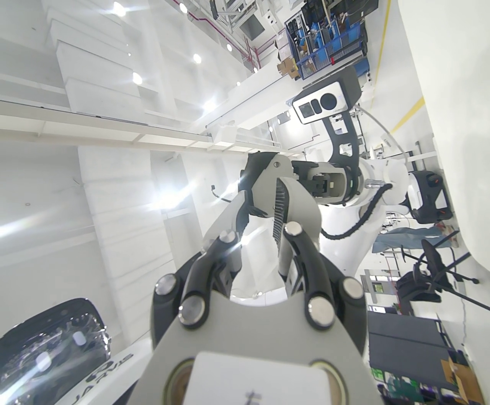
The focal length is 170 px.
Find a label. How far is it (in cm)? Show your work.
Pixel: (247, 383)
Edge pixels: (190, 378), (329, 378)
Span in pixels = 329 − 190 = 139 px
Physical span ≈ 3.7 cm
Distance from the camera = focal length × physical span ÷ span in pixels = 170 × 3.7 ÷ 139 = 4.5 cm
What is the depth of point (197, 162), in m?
5.17
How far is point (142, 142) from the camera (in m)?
4.02
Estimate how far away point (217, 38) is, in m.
5.67
